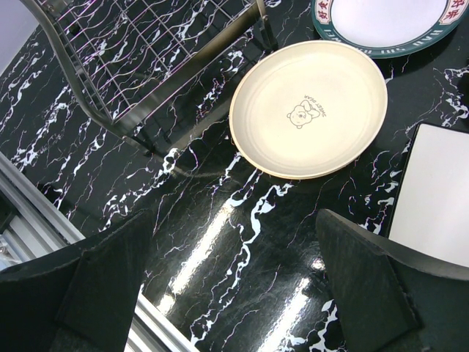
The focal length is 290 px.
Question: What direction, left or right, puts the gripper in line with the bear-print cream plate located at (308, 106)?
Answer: Right.

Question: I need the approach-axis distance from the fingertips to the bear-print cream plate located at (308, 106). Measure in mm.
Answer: Around 245 mm.

